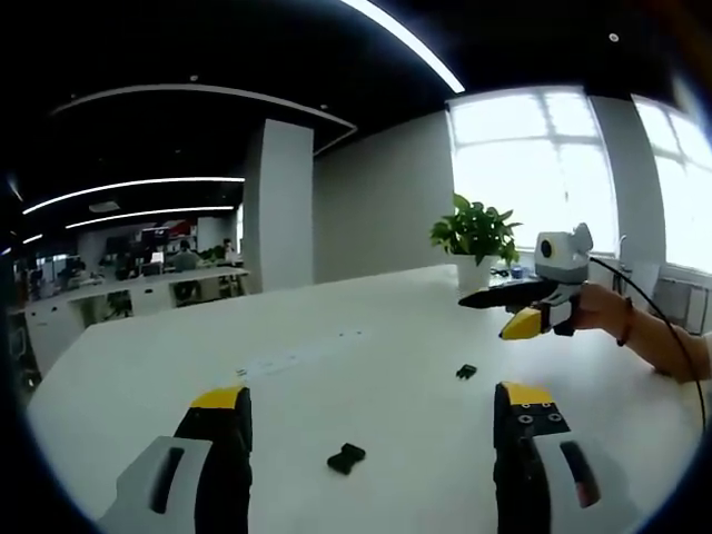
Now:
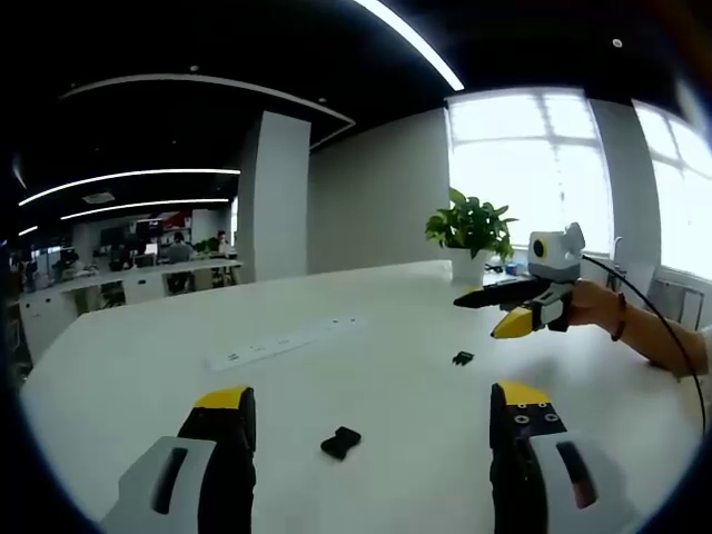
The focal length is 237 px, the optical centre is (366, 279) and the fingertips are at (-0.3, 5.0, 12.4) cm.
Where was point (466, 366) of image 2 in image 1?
[470, 380]
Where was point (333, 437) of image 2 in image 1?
[338, 454]
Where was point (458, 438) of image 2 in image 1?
[459, 452]
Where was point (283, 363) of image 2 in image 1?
[289, 377]
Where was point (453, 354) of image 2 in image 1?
[457, 367]
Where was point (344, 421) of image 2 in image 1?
[349, 436]
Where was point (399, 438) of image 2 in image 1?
[402, 453]
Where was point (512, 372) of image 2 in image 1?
[517, 378]
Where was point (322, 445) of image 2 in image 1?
[328, 461]
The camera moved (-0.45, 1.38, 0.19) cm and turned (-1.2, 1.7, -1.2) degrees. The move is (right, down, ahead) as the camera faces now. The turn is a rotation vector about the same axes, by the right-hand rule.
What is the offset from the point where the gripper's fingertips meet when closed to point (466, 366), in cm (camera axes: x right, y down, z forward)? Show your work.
Same point in image 1: (470, 380)
Lens distortion: too large to triangulate
Depth: about 26.9 cm
Right of the camera: about 12.9 cm
Down from the camera: about 11.1 cm
From the fingertips = (right, down, depth) - fingertips = (12.9, 11.1, 26.9) - (-0.3, 5.0, 12.4) = (13.2, 6.1, 14.5) cm
Between the fingers? no
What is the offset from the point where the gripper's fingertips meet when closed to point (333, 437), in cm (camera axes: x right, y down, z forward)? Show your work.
Same point in image 1: (338, 454)
Lens distortion: too large to triangulate
Depth: about 15.6 cm
Right of the camera: about -2.6 cm
Down from the camera: about 12.5 cm
From the fingertips = (right, down, depth) - fingertips = (-2.6, 12.5, 15.6) - (-0.3, 5.0, 12.4) = (-2.3, 7.5, 3.2) cm
Between the fingers? no
